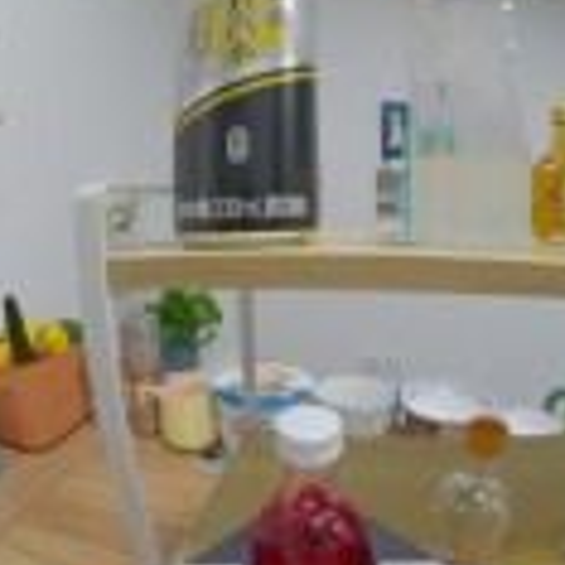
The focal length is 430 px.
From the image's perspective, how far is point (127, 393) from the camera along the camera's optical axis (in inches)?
24.66

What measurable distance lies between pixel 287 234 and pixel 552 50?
2341 mm

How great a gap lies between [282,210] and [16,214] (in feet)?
3.578

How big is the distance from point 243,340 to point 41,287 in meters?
0.979

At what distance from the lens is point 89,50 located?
1.161m

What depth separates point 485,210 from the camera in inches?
5.14

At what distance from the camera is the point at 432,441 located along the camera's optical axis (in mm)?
316

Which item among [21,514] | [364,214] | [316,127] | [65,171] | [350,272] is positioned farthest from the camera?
[364,214]

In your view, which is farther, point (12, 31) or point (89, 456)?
point (12, 31)

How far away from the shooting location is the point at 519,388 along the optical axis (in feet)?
6.123

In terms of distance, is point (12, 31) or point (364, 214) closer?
point (12, 31)

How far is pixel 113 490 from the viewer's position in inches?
18.91

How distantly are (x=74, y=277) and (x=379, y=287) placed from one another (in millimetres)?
1293

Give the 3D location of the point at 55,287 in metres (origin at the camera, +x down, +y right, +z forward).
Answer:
(0.001, -0.674, 1.126)

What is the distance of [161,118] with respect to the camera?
172.7 centimetres

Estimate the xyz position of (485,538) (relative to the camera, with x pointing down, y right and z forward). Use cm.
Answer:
(10.8, 8.7, 14.1)

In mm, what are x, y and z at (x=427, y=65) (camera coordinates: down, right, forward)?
(-80, 51, 131)

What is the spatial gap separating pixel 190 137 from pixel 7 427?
640mm

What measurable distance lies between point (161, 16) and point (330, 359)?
185.0 centimetres

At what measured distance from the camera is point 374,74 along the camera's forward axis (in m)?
1.793

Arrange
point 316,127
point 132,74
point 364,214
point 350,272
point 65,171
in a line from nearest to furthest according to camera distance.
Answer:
1. point 350,272
2. point 316,127
3. point 65,171
4. point 132,74
5. point 364,214

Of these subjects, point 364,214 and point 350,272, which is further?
point 364,214

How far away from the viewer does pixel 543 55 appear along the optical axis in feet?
5.262
